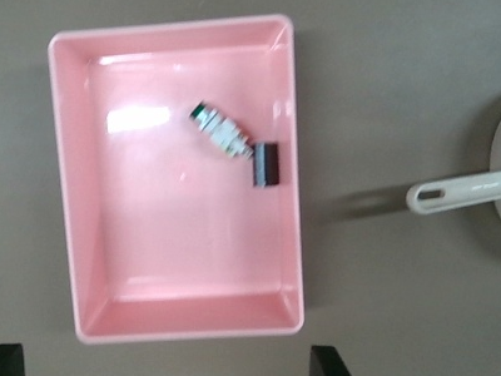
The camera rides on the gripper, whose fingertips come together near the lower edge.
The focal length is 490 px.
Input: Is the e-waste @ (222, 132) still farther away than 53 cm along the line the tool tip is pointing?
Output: no
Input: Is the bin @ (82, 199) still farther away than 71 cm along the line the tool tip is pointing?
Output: no
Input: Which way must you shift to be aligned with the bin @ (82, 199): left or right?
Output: left
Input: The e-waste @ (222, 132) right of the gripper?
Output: yes
